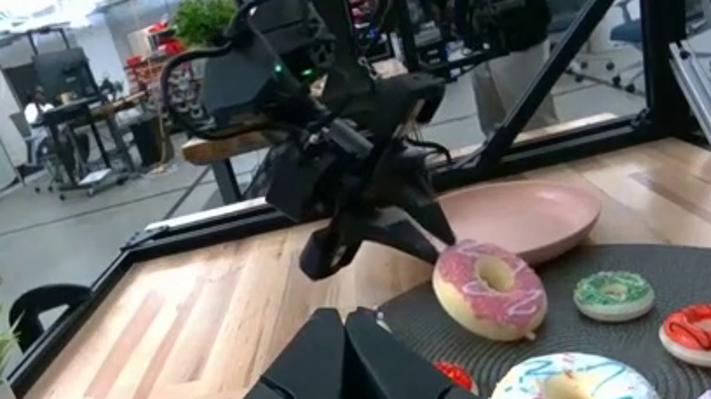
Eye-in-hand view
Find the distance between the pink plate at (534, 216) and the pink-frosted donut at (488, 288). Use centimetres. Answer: 20.1
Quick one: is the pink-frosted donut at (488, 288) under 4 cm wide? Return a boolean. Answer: false
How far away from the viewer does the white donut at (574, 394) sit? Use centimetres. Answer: 30.0
